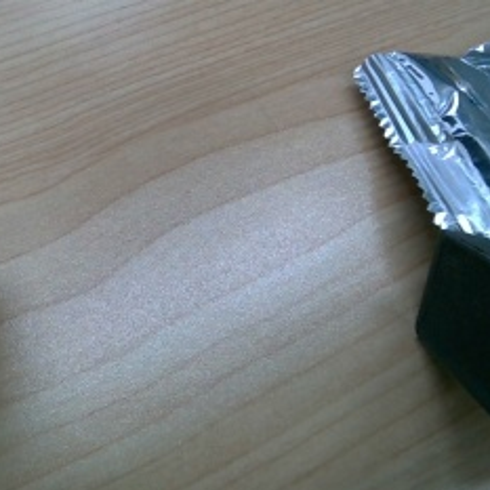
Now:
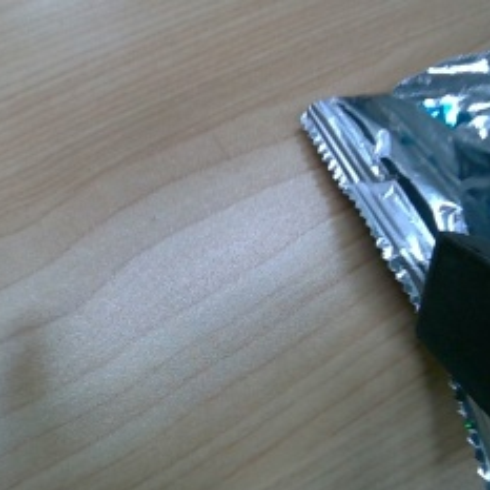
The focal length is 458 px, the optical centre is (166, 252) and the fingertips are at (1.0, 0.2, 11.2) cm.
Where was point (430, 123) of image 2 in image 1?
out of view
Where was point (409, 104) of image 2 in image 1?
[480, 72]
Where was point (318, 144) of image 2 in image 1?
[371, 99]
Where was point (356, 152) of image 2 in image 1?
[415, 109]
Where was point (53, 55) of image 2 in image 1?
[84, 9]
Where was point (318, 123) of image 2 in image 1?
[373, 76]
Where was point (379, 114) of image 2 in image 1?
[446, 74]
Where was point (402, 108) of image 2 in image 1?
[473, 75]
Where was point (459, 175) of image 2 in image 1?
out of view
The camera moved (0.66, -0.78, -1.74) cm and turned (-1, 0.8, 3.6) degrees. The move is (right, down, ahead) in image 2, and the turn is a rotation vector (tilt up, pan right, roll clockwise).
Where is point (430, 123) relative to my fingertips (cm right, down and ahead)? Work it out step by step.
In image 1: out of view, so can't triangulate
Depth by eye ≈ 13.1 cm
Right of the camera = (x - centre x) * depth / focal length = (430 - 166) * 13.1 / 458 = 7.6 cm
Down from the camera = (y - centre y) * depth / focal length = (123 - 252) * 13.1 / 458 = -3.7 cm
From the fingertips = (right, down, depth) - fingertips = (7.6, -3.7, 13.1) - (1.0, 0.2, 11.2) = (6.6, -3.9, 1.9) cm
Is that point where the fingertips would close? no
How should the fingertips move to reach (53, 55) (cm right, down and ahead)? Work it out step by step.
In image 1: (84, 9)
Lens distortion: small
Without the rotation = (84, 9) rotated by (1, -0.8, -3.6) degrees = (61, 4)
Parallax in y = 4 - 55 = -51 px
Pixels from centre = 4 - 252 = -248 px
Depth = (focal length * move down - pixels from centre * move ahead) / parallax = (458 * (-0.78) - (-248) * (-1.74)) / (-51) = (-357.24 - 431.52) / (-51) = -788.76 / (-51) = 15.5 cm
Right of the camera = (x - centre x) * depth / focal length = (53 - 166) * 15.5 / 458 = -3.8 cm
Down from the camera = (y - centre y) * depth / focal length = (55 - 252) * 15.5 / 458 = -6.7 cm
From the fingertips = (right, down, depth) - fingertips = (-3.8, -6.7, 15.5) - (1.0, 0.2, 11.2) = (-4.8, -6.9, 4.3) cm
Is that point where the fingertips would close? no
